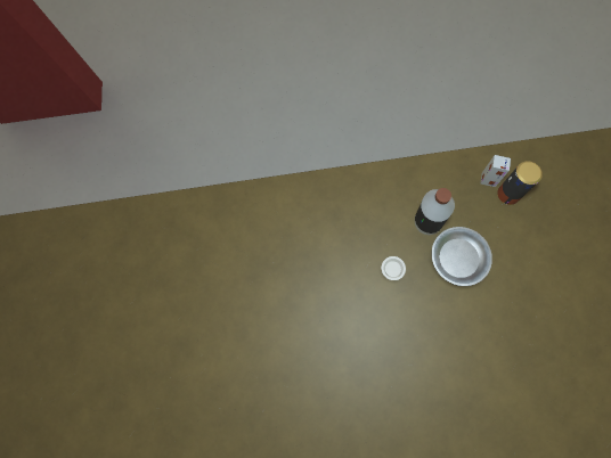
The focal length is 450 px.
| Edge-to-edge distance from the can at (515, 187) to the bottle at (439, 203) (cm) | 14.3 |
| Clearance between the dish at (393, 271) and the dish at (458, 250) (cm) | 5.9 |
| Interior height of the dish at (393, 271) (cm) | 1.0 |
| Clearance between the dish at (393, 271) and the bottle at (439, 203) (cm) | 8.1 |
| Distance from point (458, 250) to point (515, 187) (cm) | 18.4 |
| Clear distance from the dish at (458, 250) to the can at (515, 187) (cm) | 10.7 |
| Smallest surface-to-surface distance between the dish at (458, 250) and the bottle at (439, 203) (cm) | 0.8 |
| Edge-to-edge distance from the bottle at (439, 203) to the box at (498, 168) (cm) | 12.5 |
